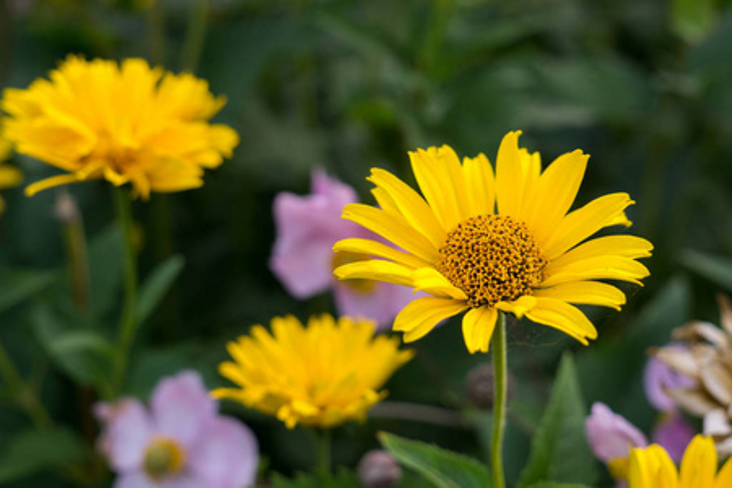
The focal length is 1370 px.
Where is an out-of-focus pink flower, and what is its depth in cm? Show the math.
Position in the image: (319, 257)
Endpoints: (283, 192), (383, 327)
Size in the image = sqrt((383 - 283)^2 + (327 - 192)^2) = 168 px
Actual size: about 5.8 cm
Depth = focal length * actual size / size in the image = 1370 * 5.8 / 168 = 47.3 cm
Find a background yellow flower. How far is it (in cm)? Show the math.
Position in the image: (311, 370)
Endpoints: (223, 374), (410, 358)
Size in the image = sqrt((410 - 223)^2 + (374 - 358)^2) = 188 px
Actual size: about 5.1 cm
Depth = focal length * actual size / size in the image = 1370 * 5.1 / 188 = 37.2 cm
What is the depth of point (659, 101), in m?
0.608
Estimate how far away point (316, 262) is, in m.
0.474
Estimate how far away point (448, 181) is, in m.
0.334
